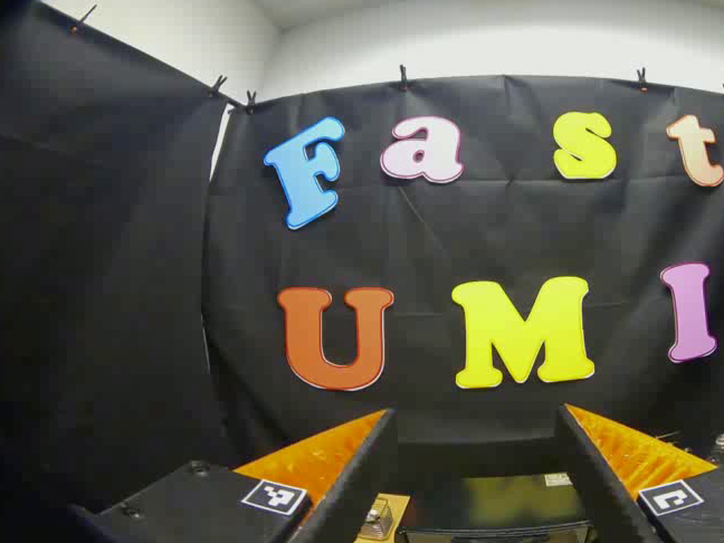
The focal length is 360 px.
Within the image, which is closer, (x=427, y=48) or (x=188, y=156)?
(x=188, y=156)

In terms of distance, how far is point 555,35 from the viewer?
3.560ft

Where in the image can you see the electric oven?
(496, 540)

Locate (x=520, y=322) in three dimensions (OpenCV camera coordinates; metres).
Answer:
(0.327, 0.126, 0.691)

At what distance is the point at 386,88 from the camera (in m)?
0.92

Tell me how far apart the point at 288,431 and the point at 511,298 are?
647 millimetres

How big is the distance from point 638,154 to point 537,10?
121.7cm

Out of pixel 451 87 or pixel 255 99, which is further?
pixel 255 99

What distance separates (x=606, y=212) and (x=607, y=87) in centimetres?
45.7

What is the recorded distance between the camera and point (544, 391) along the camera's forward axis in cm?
63.6

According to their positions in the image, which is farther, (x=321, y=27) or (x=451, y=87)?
(x=321, y=27)

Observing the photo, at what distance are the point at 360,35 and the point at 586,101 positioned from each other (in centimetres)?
140.3

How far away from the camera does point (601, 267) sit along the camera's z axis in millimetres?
659

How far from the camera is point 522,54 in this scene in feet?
3.75

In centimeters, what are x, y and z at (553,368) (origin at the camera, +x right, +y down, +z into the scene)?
(38.6, 24.0, 64.4)

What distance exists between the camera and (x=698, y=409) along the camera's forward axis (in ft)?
1.64

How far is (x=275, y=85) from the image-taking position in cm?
171.5

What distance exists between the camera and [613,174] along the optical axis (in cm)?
67.5
